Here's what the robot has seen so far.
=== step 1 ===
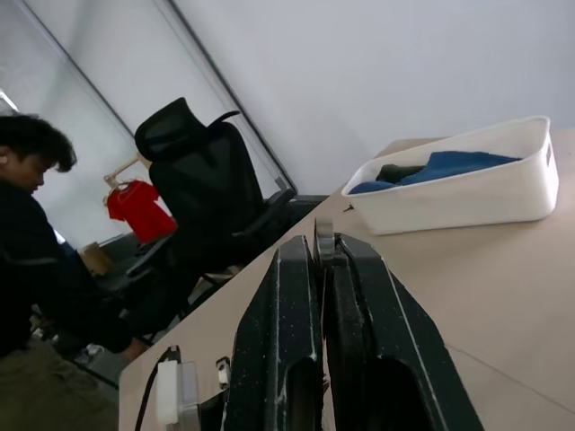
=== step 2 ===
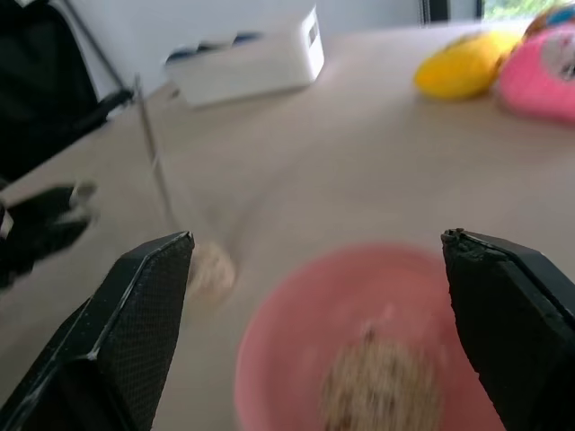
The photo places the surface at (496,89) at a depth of 33.2 cm.
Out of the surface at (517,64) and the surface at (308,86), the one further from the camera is the surface at (308,86).
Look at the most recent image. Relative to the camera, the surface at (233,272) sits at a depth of 28.7 cm.
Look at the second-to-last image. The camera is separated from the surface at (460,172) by 41.5 cm.
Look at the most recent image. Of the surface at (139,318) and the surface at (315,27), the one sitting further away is the surface at (315,27).
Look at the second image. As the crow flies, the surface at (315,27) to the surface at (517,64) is 32.4 cm.
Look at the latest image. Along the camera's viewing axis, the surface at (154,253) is 7.7 cm out.
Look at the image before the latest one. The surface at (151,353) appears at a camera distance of 69.3 cm.
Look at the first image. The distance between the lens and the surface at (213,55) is 139.7 cm.
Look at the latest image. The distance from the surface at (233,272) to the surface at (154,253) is 21.4 cm.
